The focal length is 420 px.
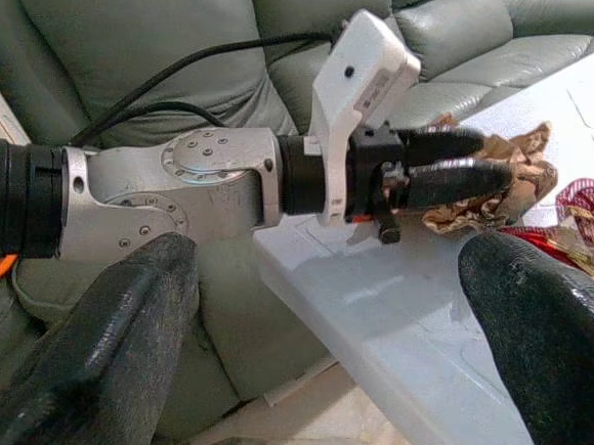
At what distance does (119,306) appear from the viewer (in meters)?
0.066

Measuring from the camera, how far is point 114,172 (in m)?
0.203

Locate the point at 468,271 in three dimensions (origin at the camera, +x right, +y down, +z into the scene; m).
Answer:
(0.041, 0.012, 0.099)

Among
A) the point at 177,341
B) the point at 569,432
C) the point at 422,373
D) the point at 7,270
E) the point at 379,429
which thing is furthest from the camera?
the point at 379,429

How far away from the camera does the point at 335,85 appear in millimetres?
218

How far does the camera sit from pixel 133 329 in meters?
0.065

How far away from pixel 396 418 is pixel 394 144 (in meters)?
0.147

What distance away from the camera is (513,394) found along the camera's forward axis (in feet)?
0.267

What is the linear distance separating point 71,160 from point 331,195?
5.38 inches

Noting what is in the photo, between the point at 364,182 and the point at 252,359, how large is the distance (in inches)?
27.10

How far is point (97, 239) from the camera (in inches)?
8.20

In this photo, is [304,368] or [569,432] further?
[304,368]

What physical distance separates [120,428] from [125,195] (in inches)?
6.22

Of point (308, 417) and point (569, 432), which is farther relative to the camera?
point (308, 417)

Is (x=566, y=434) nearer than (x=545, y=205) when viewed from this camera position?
Yes

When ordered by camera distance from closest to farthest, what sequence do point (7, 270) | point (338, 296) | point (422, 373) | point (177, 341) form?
1. point (177, 341)
2. point (422, 373)
3. point (338, 296)
4. point (7, 270)

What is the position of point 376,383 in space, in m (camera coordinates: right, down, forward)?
(0.042, 0.085, 0.218)

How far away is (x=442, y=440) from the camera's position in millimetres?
186

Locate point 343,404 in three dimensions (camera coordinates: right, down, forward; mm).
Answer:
(114, 446, 1004)

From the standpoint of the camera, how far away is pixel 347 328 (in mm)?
242

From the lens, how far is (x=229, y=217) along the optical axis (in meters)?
0.230

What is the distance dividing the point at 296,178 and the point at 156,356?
0.553ft

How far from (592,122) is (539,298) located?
0.422 m
